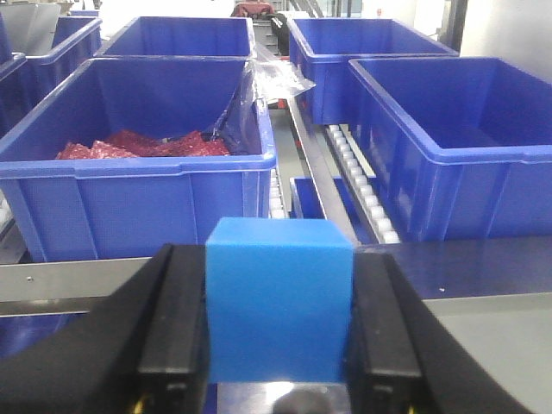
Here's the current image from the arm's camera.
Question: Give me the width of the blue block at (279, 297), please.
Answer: 3.3 centimetres

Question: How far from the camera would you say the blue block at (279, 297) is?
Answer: 9.8 centimetres

